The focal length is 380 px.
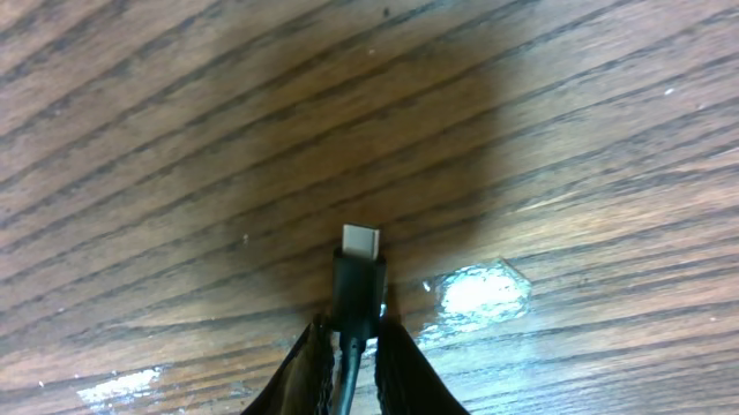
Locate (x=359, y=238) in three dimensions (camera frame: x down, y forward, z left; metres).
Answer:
(0.007, 0.084, 0.001)

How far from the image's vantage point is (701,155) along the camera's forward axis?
7.6 centimetres

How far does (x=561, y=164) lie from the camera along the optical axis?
0.079 m

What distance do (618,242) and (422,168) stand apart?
0.158ft

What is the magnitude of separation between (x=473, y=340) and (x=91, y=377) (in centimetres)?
10.9

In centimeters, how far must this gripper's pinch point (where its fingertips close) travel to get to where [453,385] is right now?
2.9

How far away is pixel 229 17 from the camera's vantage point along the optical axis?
0.236 feet

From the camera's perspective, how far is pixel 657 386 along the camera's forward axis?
9.8cm

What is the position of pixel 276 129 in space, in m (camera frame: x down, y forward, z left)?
(-0.016, 0.079, 0.019)

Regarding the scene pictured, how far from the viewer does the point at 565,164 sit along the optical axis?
78 millimetres

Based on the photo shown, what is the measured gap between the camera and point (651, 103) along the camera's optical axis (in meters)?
0.073

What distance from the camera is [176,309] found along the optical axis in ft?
0.318

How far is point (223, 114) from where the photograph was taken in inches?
3.09

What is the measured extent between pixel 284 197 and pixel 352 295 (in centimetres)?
2.7

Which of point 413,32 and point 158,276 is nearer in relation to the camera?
point 413,32

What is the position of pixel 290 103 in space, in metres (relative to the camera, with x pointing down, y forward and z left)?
(-0.021, 0.077, 0.016)

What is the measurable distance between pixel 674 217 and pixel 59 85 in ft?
0.444

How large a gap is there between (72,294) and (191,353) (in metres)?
0.034

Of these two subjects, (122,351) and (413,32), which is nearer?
(413,32)

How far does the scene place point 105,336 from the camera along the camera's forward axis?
102mm

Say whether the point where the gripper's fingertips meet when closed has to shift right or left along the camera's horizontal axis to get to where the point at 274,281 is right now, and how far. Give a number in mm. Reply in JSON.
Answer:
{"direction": "left", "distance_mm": 22}

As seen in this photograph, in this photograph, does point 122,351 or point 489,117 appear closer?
point 489,117

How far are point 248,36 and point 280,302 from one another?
0.062m

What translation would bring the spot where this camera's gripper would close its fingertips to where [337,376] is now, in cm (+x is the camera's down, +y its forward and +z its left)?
(1.0, 0.3, 0.7)
